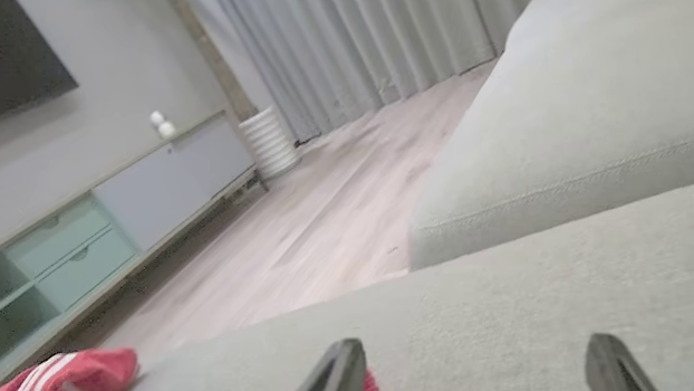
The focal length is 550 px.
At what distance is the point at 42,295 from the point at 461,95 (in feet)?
7.034

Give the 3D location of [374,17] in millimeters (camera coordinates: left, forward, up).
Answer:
(-202, 3946, 1146)

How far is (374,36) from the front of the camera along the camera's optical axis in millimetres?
3993

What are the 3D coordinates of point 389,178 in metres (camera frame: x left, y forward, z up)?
(-0.178, 2.348, 0.071)

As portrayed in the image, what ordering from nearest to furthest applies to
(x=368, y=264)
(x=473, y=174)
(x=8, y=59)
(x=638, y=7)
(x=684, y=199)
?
(x=684, y=199), (x=473, y=174), (x=638, y=7), (x=368, y=264), (x=8, y=59)

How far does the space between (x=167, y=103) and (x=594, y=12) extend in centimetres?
289.4

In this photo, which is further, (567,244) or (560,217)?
(560,217)

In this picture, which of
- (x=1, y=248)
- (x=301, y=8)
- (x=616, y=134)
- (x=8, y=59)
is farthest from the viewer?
(x=301, y=8)

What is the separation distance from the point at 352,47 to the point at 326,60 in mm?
221

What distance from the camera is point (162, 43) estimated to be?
374.6 cm

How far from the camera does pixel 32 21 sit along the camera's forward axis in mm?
3085

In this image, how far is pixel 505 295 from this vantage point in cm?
33.7

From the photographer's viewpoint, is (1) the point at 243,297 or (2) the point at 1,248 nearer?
(1) the point at 243,297

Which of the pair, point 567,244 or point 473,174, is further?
point 473,174

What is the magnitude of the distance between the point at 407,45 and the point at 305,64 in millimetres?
766

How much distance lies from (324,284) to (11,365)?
1.161m

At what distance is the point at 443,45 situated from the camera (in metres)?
3.846

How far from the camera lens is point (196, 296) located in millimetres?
2225

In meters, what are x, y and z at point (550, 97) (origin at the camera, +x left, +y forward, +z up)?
(-0.273, 0.746, 0.135)

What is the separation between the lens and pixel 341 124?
4.344 meters

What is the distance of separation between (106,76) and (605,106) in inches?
122.85

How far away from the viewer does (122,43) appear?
3.496 metres

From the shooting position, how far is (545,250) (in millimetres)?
374
